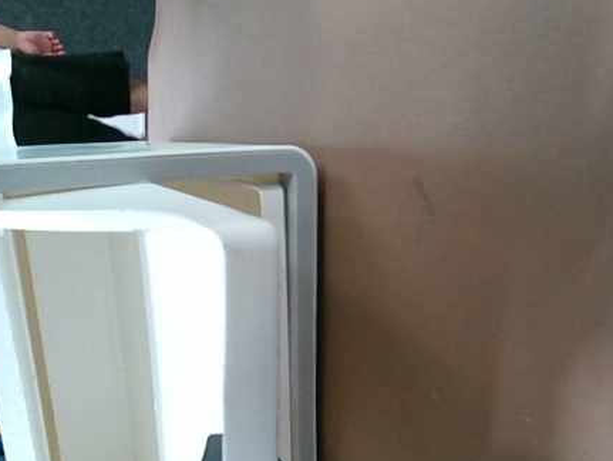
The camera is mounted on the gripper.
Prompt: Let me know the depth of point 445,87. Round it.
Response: 19 cm

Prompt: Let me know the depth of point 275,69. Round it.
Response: 32 cm

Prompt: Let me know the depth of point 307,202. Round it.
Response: 28 cm

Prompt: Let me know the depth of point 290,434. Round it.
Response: 30 cm

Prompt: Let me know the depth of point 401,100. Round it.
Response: 22 cm

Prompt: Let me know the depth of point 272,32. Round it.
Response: 32 cm

